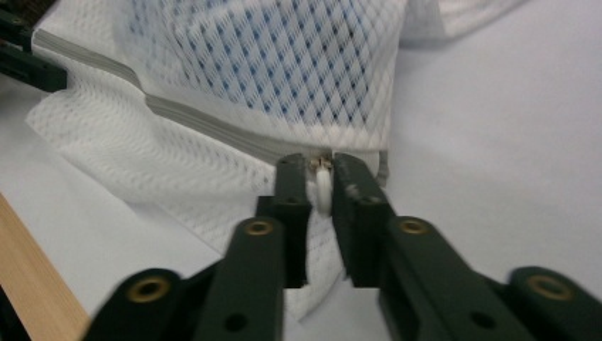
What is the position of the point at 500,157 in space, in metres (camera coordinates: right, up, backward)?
(0.090, 0.006, -0.138)

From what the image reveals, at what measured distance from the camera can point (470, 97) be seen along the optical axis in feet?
0.50

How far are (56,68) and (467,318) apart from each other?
0.926 ft

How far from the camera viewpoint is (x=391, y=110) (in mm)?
162

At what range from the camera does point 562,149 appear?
5.15 inches

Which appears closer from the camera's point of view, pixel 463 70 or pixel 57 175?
pixel 463 70

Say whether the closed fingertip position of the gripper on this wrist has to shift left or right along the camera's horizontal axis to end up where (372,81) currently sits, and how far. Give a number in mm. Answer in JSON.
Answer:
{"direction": "right", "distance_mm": 22}

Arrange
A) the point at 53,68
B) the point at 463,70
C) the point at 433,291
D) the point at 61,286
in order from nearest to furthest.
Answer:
the point at 433,291
the point at 463,70
the point at 61,286
the point at 53,68

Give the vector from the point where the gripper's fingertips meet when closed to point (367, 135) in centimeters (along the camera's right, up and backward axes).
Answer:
(1.9, 2.1, -1.7)

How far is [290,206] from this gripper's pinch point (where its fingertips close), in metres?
0.04

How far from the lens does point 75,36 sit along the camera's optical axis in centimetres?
21.5

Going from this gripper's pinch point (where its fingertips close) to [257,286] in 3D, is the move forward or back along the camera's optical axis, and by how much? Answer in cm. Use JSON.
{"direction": "back", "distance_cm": 5.9}

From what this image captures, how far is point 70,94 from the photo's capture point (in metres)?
0.23

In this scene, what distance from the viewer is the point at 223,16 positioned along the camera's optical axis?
5.19 inches

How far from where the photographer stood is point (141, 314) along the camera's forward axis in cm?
5.1

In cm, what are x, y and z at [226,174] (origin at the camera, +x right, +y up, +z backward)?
(-3.8, -0.2, -16.0)

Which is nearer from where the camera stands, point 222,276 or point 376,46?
point 222,276

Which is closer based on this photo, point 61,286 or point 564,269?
point 564,269

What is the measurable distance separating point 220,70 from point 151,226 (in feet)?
0.34

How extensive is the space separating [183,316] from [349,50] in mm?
113

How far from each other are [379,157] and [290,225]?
0.08m

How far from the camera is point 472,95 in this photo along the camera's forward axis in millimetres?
152

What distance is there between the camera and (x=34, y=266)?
0.21m

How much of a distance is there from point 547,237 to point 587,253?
0.01 metres

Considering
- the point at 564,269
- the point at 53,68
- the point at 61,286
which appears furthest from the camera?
the point at 53,68

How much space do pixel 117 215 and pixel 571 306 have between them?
0.717 feet

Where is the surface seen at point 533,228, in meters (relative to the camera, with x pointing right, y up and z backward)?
(0.095, -0.024, -0.125)
